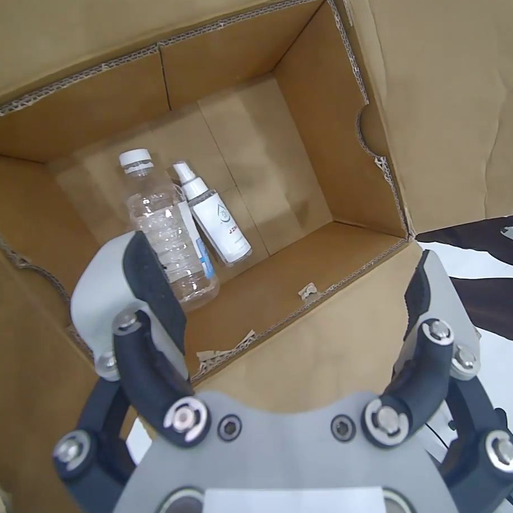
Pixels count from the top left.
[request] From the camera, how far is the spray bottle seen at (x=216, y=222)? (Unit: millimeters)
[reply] approx. 319 millimeters
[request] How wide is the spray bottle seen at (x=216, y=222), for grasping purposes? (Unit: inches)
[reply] approx. 1.5 inches
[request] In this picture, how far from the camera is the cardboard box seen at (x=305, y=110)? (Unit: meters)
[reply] approx. 0.326 meters
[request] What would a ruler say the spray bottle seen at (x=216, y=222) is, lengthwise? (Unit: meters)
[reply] approx. 0.138 meters
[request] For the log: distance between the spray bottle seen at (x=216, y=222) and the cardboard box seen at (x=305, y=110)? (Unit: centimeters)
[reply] approx. 17.5 centimeters
